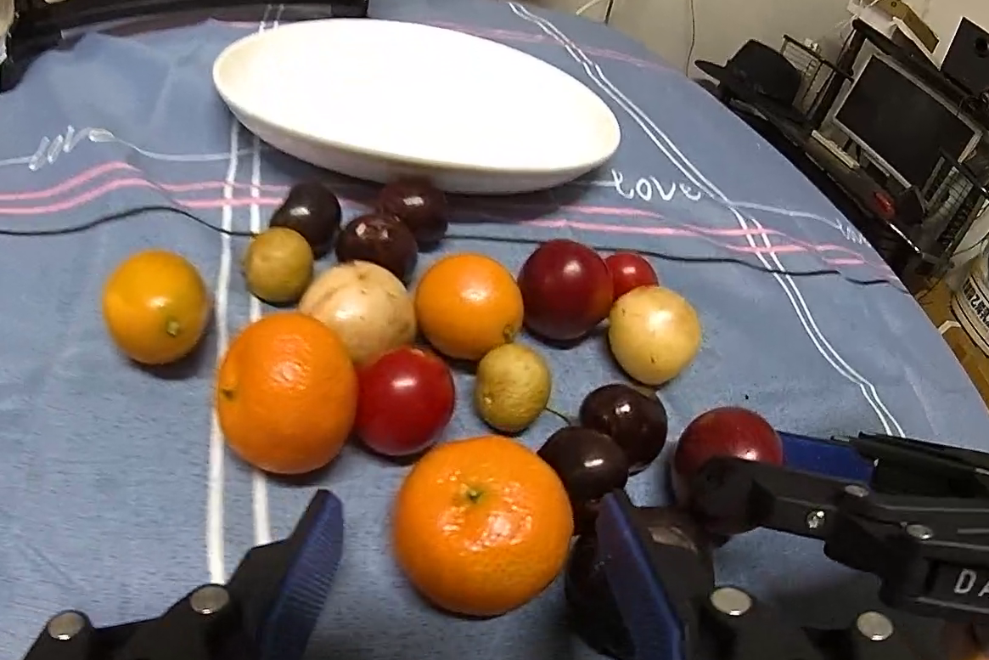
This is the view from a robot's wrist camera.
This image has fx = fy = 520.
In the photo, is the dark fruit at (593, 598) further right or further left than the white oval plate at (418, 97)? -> right
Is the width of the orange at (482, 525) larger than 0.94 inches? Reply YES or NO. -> YES
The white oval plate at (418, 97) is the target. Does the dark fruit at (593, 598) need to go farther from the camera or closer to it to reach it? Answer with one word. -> farther
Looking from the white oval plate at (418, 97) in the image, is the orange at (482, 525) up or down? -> down
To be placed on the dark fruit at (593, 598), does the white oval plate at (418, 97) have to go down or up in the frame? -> down
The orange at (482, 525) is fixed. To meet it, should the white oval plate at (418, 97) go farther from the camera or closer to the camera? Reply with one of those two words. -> closer
